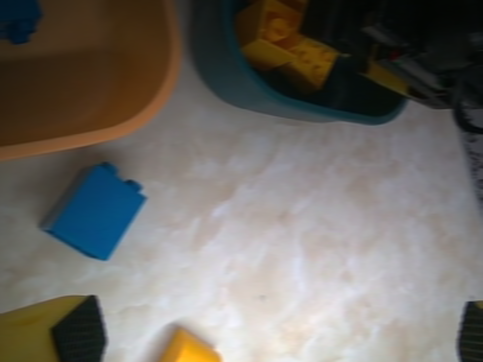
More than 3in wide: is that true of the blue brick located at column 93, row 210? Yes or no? no
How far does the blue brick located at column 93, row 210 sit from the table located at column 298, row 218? The distance from the table located at column 298, row 218 to the blue brick located at column 93, row 210 is 6.3in.
